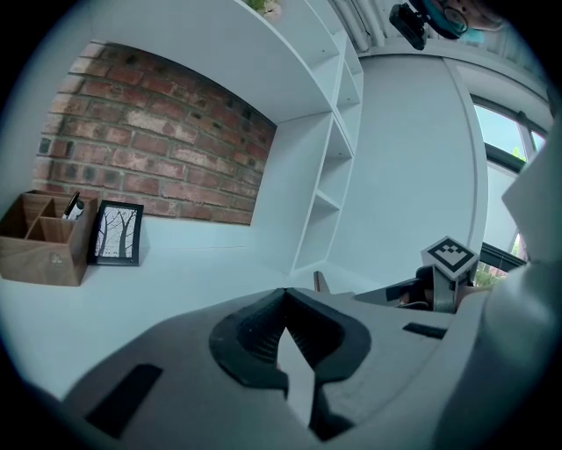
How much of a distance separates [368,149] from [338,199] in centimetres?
28.5

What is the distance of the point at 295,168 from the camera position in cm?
38.5

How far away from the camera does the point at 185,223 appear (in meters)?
0.333

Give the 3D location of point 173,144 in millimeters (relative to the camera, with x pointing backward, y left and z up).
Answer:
(-295, 325, 239)

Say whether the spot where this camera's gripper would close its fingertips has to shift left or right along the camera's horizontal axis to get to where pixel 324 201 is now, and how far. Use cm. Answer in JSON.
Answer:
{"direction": "right", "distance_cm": 14.5}

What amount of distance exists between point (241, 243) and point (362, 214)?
513 millimetres

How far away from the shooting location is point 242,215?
561 millimetres

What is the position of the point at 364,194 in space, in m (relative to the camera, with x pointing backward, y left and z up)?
(-0.519, -0.361, 0.130)

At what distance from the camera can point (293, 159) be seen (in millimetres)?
392

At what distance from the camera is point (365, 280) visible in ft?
1.510

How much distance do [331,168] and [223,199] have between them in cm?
50.0

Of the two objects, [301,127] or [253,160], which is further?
[253,160]

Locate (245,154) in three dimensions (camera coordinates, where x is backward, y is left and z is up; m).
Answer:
(-0.483, 0.146, 0.280)

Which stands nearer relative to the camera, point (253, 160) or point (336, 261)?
point (253, 160)

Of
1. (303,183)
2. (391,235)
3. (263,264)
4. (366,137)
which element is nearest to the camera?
(303,183)

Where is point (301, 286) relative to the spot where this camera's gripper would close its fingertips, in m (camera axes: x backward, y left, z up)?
(-0.220, -0.043, -0.110)

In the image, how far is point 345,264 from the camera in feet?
1.793

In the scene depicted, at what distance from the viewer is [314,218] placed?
0.626m

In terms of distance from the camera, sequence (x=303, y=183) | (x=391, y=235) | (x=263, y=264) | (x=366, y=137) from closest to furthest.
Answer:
(x=303, y=183), (x=263, y=264), (x=391, y=235), (x=366, y=137)

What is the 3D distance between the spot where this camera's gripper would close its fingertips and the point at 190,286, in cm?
21.8

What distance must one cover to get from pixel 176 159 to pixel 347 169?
0.655 m

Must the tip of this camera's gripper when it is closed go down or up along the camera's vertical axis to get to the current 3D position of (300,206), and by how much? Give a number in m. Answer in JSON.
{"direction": "up", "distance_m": 0.104}

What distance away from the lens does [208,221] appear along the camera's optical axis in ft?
1.488

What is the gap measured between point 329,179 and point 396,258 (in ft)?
1.478

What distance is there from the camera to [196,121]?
316 mm

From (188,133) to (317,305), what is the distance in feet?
1.701

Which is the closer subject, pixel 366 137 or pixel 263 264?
pixel 263 264
